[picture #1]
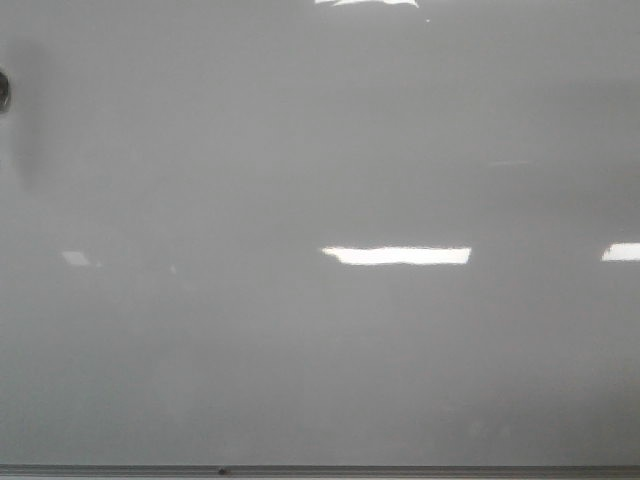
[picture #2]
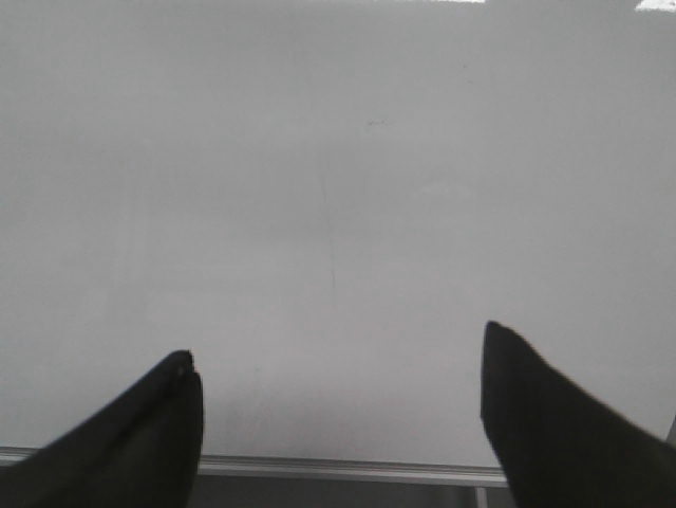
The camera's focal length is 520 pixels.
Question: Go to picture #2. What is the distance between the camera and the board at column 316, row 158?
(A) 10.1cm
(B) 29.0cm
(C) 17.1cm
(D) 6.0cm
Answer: (B) 29.0cm

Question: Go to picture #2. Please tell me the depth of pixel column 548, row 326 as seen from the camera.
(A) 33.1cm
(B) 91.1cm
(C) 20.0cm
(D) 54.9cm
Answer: (A) 33.1cm

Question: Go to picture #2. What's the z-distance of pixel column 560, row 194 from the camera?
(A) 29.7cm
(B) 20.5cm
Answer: (A) 29.7cm

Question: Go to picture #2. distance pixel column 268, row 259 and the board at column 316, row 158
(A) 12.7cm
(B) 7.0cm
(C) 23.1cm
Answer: (B) 7.0cm

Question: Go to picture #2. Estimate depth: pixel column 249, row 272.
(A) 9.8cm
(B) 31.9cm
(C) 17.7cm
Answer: (B) 31.9cm

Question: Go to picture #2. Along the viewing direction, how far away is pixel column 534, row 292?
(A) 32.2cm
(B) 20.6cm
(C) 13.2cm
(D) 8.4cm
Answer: (A) 32.2cm

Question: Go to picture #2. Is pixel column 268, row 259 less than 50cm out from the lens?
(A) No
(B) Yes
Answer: (B) Yes

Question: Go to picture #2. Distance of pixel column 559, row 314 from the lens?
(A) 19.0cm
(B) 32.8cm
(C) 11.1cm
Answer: (B) 32.8cm

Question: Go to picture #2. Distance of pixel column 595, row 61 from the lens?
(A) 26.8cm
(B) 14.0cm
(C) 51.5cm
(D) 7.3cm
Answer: (A) 26.8cm

